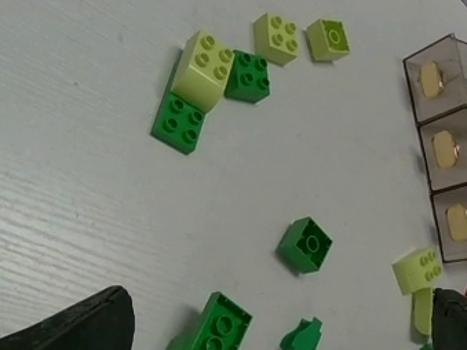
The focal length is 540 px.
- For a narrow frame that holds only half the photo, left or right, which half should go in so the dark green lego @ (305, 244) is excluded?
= left
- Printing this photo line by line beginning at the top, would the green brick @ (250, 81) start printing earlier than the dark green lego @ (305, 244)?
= yes
